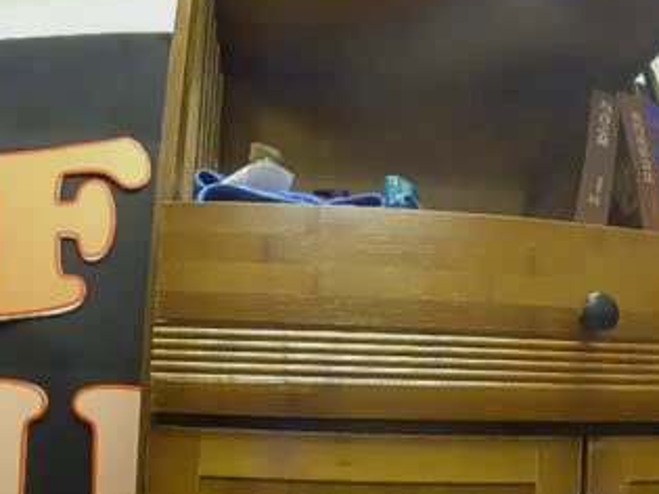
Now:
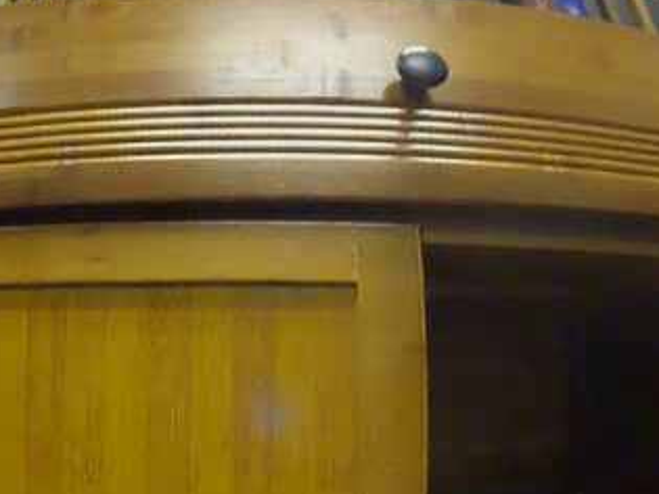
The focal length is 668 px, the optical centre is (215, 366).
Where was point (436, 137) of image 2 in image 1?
[599, 366]
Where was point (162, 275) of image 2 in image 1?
[398, 477]
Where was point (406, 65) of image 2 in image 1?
[587, 309]
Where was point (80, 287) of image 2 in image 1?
[334, 484]
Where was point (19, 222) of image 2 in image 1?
[280, 425]
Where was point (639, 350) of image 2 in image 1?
out of view
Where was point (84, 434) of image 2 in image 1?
out of view
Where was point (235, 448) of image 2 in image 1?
out of view
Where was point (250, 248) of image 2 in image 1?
[464, 457]
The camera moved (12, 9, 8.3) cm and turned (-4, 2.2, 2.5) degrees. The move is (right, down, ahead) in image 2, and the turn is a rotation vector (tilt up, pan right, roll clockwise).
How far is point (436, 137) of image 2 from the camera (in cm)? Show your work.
Same point in image 1: (599, 366)
Lens distortion: too large to triangulate
Depth by eye ≈ 29.4 cm
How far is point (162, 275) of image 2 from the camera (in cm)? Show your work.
Same point in image 1: (398, 477)
Lens distortion: too large to triangulate
Depth by eye ≈ 30.2 cm
